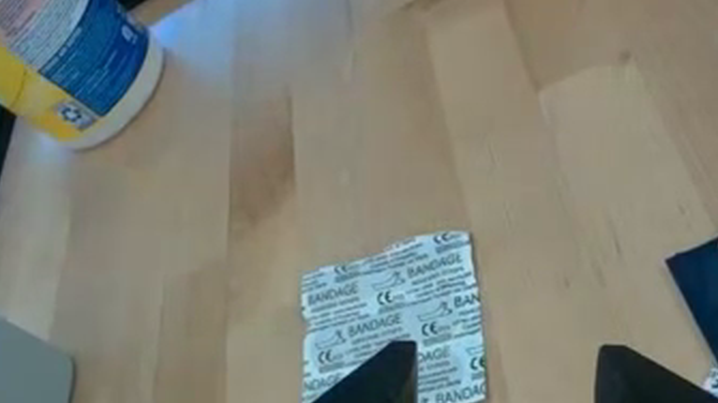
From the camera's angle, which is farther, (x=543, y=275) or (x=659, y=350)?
(x=543, y=275)

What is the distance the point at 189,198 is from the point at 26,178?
0.203m

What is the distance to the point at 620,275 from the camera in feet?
0.850

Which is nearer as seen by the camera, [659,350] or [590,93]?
[659,350]

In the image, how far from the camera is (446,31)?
15.41 inches

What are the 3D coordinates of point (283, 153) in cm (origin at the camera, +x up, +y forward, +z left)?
(2.7, 41.5, 4.2)

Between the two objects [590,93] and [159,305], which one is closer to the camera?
[590,93]

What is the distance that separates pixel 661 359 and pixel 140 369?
27.4 centimetres

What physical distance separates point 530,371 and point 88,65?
0.376 metres

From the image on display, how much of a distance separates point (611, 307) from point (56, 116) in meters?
0.410

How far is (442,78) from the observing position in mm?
374

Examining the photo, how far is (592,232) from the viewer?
10.85 inches

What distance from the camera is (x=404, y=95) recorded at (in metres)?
0.383

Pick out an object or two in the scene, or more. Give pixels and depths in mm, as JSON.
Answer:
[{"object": "silvery packet", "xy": [395, 314], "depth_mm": 309}]

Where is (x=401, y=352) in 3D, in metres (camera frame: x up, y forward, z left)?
(-0.022, 0.101, -0.006)

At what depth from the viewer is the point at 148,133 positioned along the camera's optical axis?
0.509m

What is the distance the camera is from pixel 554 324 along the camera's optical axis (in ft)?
0.865

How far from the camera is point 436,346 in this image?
28.8cm
